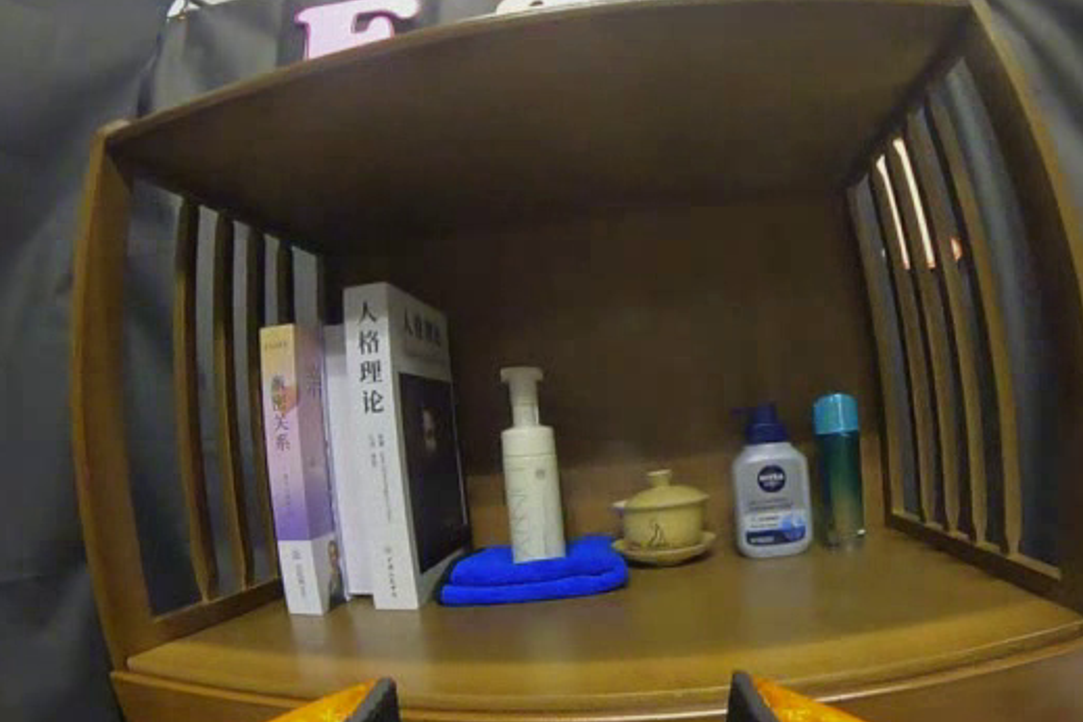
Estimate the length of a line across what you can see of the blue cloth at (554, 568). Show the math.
Actual size ≈ 13.0 cm
Edge pixels: (445, 582), (623, 560)
Size in pixels = √((623 - 445)² + (582 - 560)²) = 179 px
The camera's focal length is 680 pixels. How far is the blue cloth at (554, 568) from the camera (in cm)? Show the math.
Distance from the camera = focal length · actual size / size in pixels = 680 · 13.0 / 179 = 49.4 cm
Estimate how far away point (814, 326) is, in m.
0.615
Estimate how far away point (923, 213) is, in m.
0.425
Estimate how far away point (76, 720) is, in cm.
70.2
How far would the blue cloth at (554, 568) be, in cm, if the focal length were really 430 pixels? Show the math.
Distance from the camera = focal length · actual size / size in pixels = 430 · 13.0 / 179 = 31.2 cm
